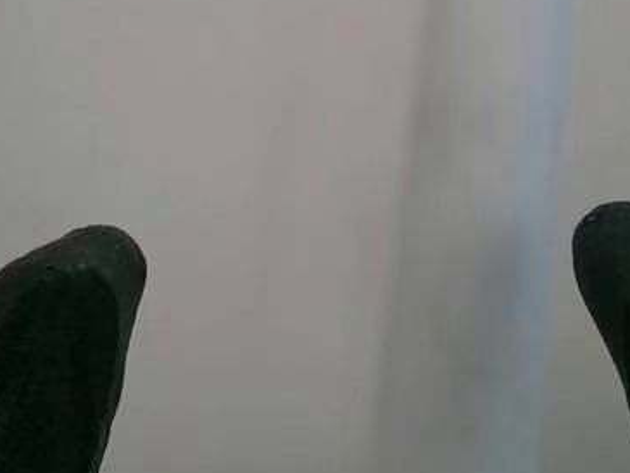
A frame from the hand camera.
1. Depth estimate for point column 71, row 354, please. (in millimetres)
75 millimetres or so.
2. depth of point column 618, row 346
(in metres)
Estimated at 0.088 metres.
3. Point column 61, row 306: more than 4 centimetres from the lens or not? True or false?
true
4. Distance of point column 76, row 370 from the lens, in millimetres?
Point column 76, row 370 sits about 76 millimetres away.
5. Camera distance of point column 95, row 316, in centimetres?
It's about 8.1 centimetres away.
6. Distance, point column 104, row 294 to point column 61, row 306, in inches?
About 0.4 inches.
